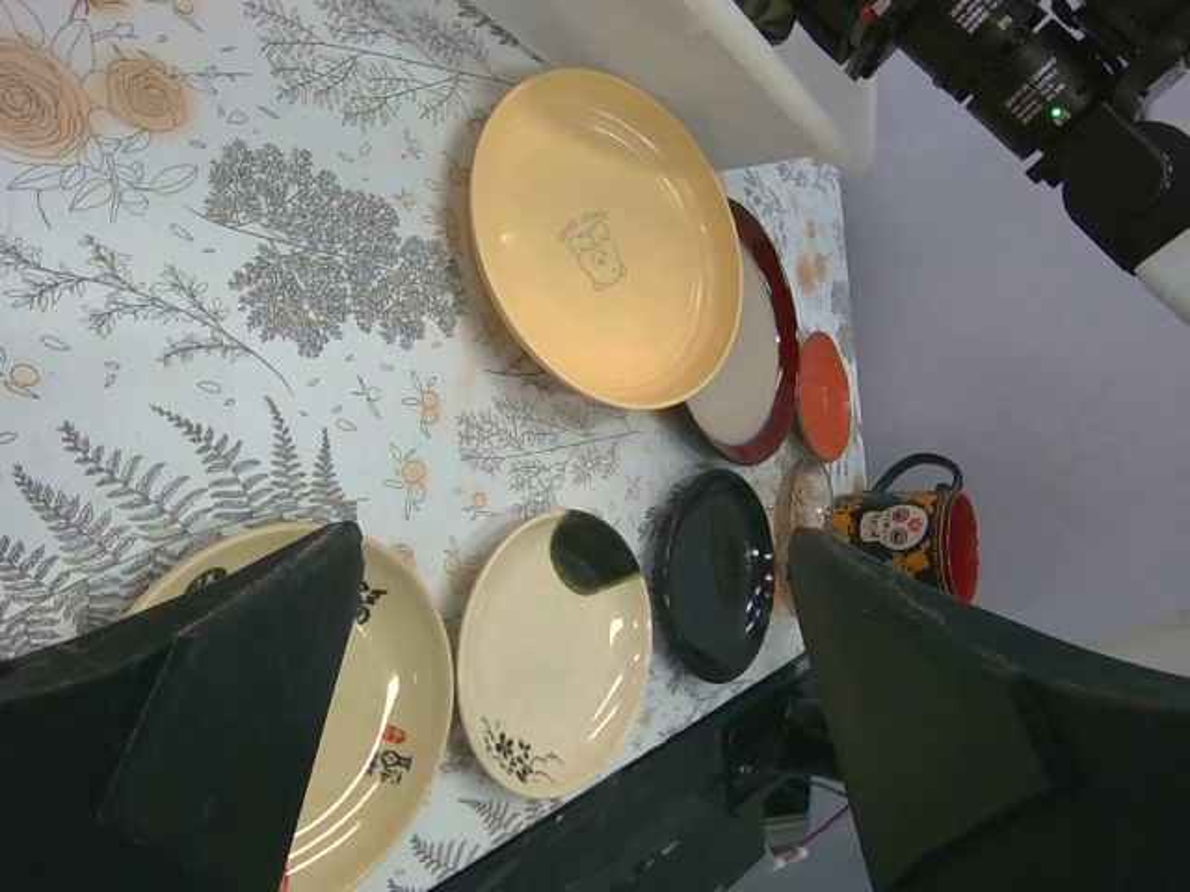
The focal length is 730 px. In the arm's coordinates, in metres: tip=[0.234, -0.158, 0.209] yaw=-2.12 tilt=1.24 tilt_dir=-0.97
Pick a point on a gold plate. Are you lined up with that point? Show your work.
Gold plate: pixel (601, 218)
Going straight down, the gripper lands at: (186, 552)
Gap right in the image ≈ 0.209 m
Gap up in the image ≈ 0.206 m
Image right, in the arm's axes = (cos(yaw), sin(yaw)) = (cos(-2.12), sin(-2.12)) = (-0.522, -0.853)
Image up, in the arm's axes = (-sin(yaw), cos(yaw)) = (0.853, -0.522)
Move = gap right · image right + gap up · image up = 0.209 · (-0.522, -0.853) + 0.206 · (0.853, -0.522) = (0.067, -0.286) m
Target = tip + move = (0.234, -0.158) + (0.067, -0.286) = (0.301, -0.444) m
Distance to move = √(0.067² + (-0.286)²) = 0.294 m
Lined up (within 0.02 m)? 0.294 ≥ 0.02, so no
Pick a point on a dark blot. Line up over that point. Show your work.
Dark blot: pixel (592, 558)
Going straight down, the gripper lands at: (186, 552)
Gap right in the image ≈ 0.220 m
Gap up in the image ≈ 0.003 m
Image right, in the arm's axes = (cos(yaw), sin(yaw)) = (cos(-2.12), sin(-2.12)) = (-0.522, -0.853)
Image up, in the arm's axes = (-sin(yaw), cos(yaw)) = (0.853, -0.522)
Move = gap right · image right + gap up · image up = 0.220 · (-0.522, -0.853) + 0.003 · (0.853, -0.522) = (-0.112, -0.189) m
Target = tip + move = (0.234, -0.158) + (-0.112, -0.189) = (0.122, -0.347) m
Distance to move = √((-0.112)² + (-0.189)²) = 0.220 m
Lined up before moving (within 0.02 m)? 0.220 ≥ 0.02, so no
